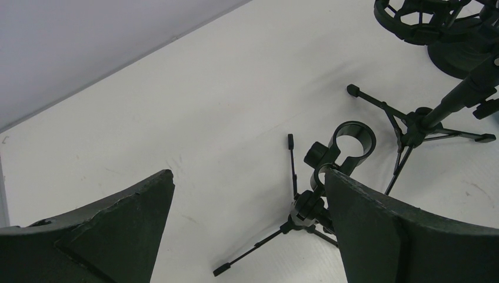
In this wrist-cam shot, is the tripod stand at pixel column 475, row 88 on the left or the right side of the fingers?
I'm going with right.
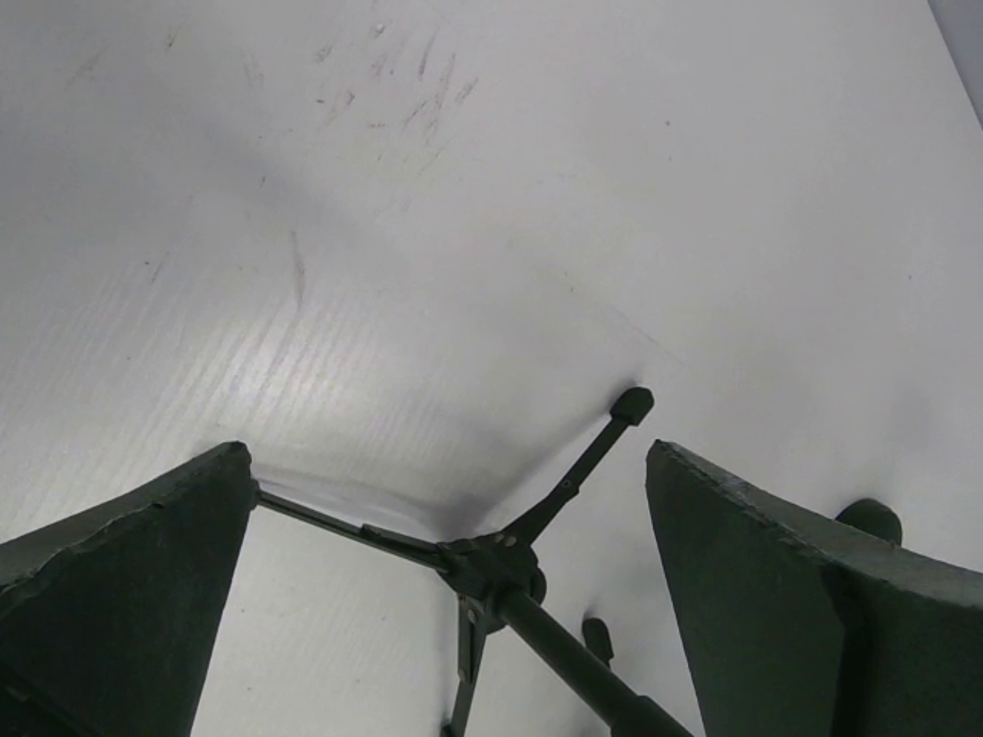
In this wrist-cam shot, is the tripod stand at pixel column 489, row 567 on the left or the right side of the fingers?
I'm going with right.
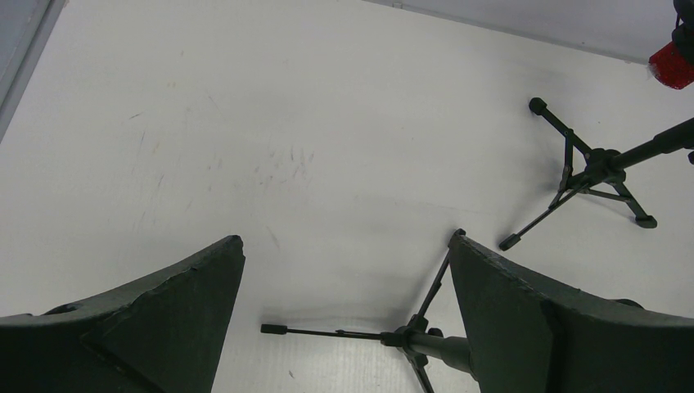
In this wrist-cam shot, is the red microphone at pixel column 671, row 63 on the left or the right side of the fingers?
I'm going with right.
